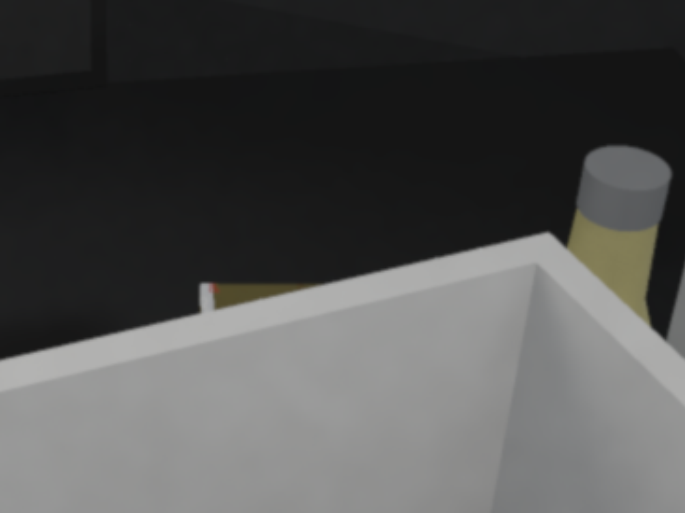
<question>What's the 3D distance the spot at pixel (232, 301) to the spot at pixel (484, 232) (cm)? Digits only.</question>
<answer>25.1</answer>
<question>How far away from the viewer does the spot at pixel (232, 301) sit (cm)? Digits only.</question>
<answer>74.9</answer>
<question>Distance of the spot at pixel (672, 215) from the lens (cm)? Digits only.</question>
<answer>98.9</answer>
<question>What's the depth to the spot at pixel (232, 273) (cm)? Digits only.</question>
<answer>90.2</answer>
